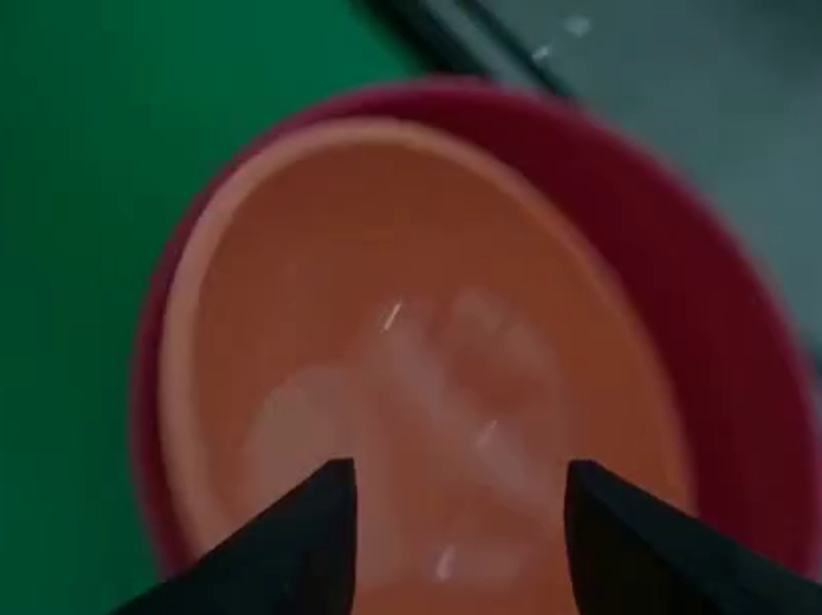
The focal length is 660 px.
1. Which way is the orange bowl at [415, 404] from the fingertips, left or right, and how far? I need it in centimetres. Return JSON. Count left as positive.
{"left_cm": 0.3}
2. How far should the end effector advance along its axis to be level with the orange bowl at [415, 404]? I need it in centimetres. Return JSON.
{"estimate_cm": 15.3}
